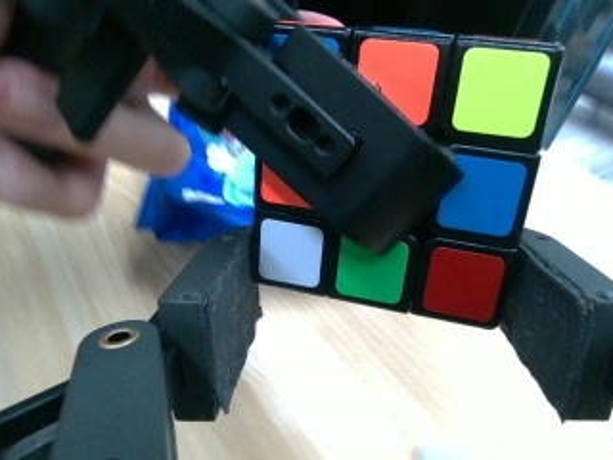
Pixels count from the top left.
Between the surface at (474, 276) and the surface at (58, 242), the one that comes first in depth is the surface at (474, 276).
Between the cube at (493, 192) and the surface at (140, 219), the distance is 18 centimeters.
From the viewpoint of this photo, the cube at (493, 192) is 9 centimeters away.
